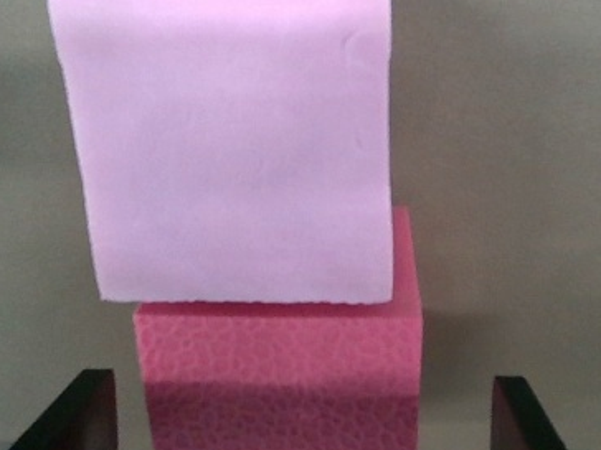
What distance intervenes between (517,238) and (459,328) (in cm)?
3.4

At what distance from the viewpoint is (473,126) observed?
0.552ft

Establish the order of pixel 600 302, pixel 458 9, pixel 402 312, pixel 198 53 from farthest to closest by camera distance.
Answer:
1. pixel 600 302
2. pixel 458 9
3. pixel 402 312
4. pixel 198 53

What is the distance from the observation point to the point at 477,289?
18.9 centimetres

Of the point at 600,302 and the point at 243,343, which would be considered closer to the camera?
the point at 243,343

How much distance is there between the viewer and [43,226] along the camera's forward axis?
0.640ft

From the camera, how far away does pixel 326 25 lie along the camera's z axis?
0.10m

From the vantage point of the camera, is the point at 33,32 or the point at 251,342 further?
the point at 33,32

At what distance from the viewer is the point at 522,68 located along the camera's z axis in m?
0.16

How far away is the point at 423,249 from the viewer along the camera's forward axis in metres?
0.18

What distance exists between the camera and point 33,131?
0.18 metres

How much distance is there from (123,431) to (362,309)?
130mm

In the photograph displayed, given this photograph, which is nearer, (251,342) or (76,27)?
(76,27)

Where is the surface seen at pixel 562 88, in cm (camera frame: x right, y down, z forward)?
(6.9, -3.6, 16.2)

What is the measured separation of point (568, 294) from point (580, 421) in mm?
48

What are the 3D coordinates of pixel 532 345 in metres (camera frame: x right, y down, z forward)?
(0.071, 0.037, 0.196)

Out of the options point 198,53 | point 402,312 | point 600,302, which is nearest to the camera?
point 198,53

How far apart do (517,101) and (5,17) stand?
0.14m

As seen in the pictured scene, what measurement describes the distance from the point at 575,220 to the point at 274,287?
0.322ft

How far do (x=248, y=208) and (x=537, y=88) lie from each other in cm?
9.0

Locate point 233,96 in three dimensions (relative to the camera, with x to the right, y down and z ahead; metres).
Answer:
(-0.011, -0.022, 0.110)

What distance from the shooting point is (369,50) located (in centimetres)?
10.4

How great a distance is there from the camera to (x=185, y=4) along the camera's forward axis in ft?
0.34
